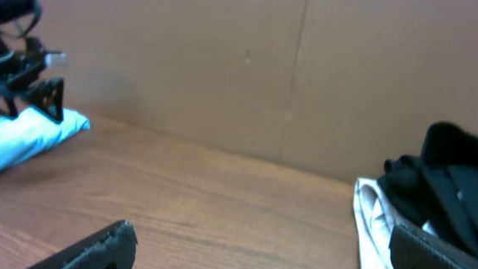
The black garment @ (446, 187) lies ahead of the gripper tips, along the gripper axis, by 22cm.
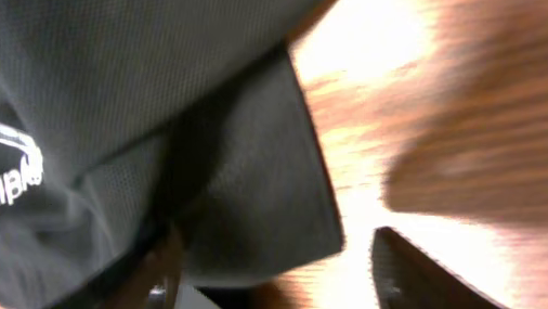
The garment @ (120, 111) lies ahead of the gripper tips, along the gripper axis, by 2cm.
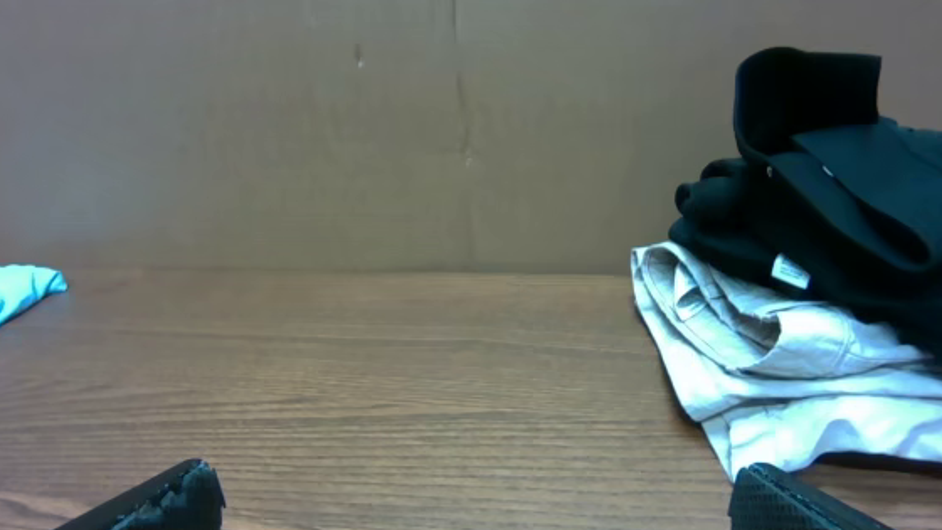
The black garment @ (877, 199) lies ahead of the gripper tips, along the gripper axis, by 23cm.
